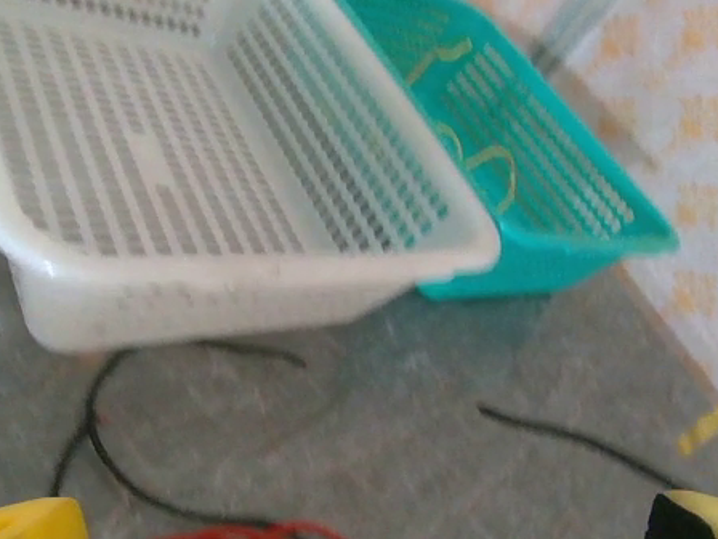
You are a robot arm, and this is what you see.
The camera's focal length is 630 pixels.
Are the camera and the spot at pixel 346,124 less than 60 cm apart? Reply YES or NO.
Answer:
YES.
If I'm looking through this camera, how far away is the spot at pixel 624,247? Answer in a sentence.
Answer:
The camera is 45.5 cm from the spot at pixel 624,247.
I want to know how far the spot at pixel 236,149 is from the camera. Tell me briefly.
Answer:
Roughly 45.9 cm from the viewpoint.
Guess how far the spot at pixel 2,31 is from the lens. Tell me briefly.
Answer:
Roughly 40.9 cm from the viewpoint.
